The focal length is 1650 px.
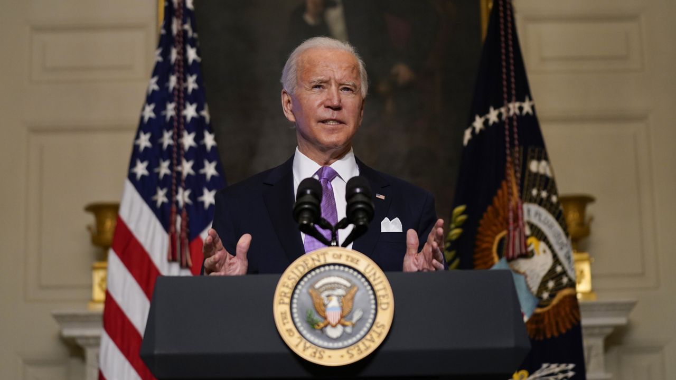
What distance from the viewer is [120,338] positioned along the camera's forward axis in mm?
8844

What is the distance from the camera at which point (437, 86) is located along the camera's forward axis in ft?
36.0

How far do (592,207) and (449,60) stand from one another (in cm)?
137

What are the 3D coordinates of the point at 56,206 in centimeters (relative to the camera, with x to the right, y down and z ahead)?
(-185, 11, 1083)

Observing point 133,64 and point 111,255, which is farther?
point 133,64

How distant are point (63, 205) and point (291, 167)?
229 inches

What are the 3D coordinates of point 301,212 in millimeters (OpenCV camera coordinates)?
(-76, 48, 3420)

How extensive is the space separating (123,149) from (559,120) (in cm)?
292

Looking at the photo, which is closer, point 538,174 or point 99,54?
point 538,174

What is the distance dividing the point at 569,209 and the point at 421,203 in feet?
17.0

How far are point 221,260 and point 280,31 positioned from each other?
7.14 metres

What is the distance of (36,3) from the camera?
11.4 m

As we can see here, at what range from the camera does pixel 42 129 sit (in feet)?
36.1

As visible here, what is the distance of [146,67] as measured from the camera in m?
11.1

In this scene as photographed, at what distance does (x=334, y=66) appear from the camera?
201 inches

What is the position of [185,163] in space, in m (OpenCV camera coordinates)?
(-0.88, -0.15, 9.55)

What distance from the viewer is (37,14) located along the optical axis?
11328mm

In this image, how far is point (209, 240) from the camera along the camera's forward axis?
380 centimetres

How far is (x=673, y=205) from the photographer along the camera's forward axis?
10852 millimetres

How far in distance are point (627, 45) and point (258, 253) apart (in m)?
7.07

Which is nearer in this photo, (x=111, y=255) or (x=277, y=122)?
(x=111, y=255)
